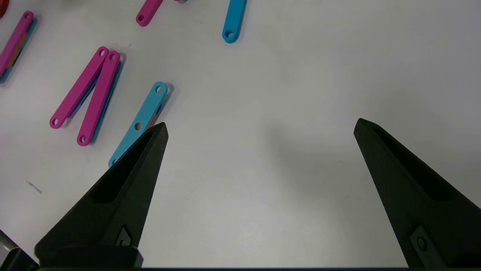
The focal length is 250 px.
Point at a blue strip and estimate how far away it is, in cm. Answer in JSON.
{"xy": [151, 106], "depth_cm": 28.5}
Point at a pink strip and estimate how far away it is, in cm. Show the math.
Position in the image: (109, 70)
Edge pixels: (82, 145), (115, 51)
Span in the image = √((115 − 82)² + (145 − 51)²) = 100 px
Physical span ≈ 12.8 cm
Distance from the camera = focal length × physical span ÷ span in the image = 250 × 12.8 ÷ 100 = 32.0 cm
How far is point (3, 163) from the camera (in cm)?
35.4
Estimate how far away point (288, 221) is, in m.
0.232
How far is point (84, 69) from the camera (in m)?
0.324
